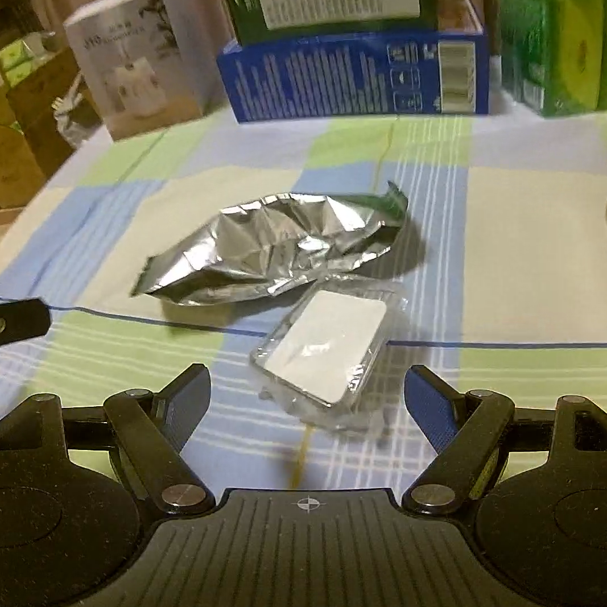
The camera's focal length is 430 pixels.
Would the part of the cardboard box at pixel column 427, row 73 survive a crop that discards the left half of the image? Yes.
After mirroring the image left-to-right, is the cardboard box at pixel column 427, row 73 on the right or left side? Left.
